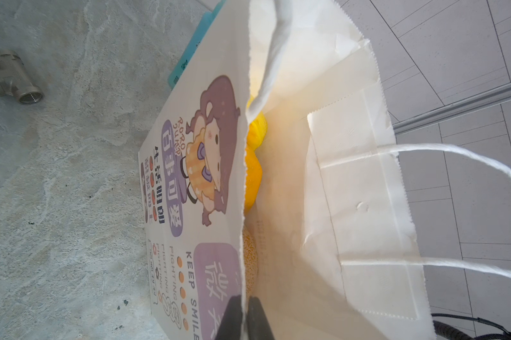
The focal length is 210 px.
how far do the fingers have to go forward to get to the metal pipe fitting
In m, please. roughly 0.193m
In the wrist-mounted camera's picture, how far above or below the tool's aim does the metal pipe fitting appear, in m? up: 0.079m
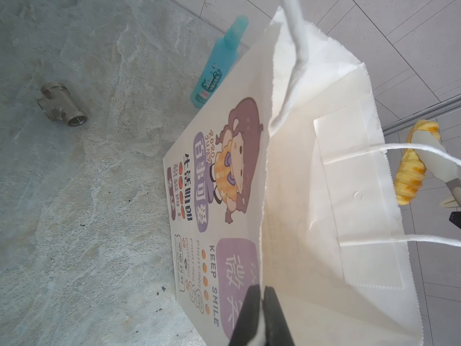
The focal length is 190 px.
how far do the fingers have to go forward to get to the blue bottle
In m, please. roughly 0.255m
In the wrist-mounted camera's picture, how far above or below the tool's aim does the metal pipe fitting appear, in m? up: 0.061m
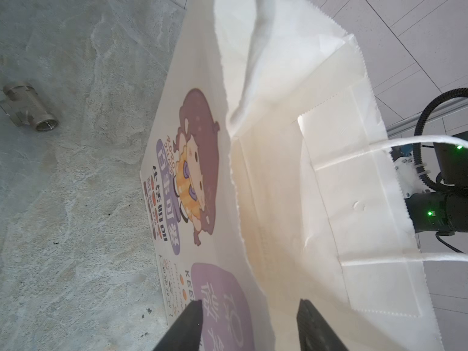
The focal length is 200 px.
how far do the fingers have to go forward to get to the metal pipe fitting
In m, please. roughly 0.185m
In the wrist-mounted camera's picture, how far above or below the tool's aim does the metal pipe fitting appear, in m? up: 0.068m
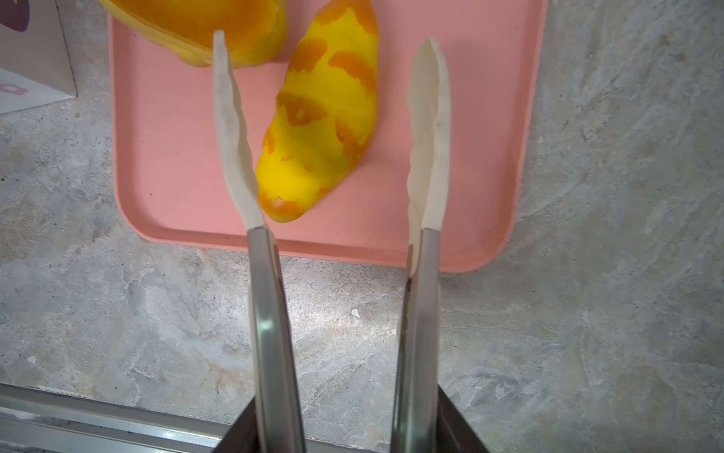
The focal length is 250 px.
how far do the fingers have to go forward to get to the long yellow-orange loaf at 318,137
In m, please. roughly 0.085m
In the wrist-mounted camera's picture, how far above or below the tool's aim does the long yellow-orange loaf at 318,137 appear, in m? up: 0.074m
